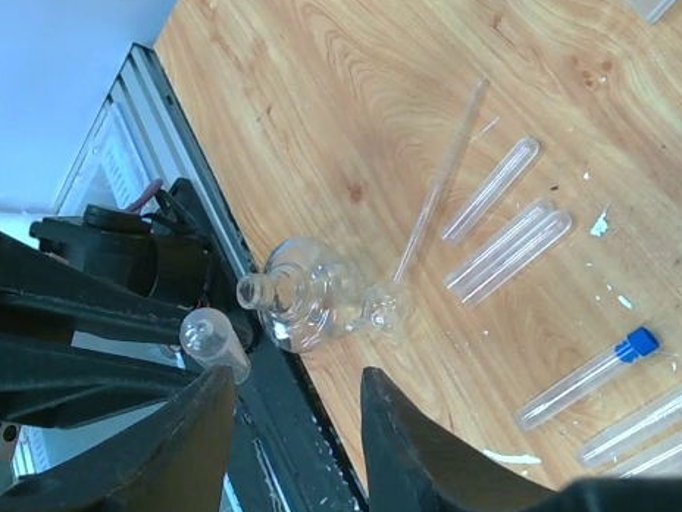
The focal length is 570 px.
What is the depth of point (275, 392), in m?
0.47
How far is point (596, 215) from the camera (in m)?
0.30
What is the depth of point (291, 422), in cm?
45.0
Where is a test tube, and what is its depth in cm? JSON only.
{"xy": [640, 343], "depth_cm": 27.5}
